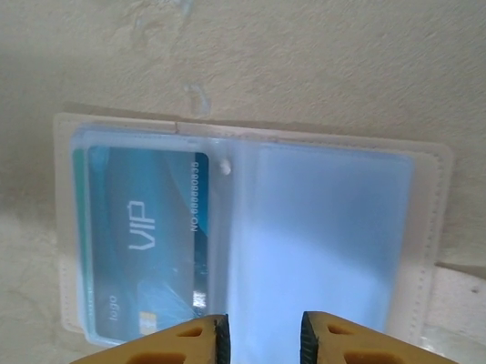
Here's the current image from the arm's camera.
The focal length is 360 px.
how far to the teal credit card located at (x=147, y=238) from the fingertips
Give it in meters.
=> I estimate 0.074 meters.
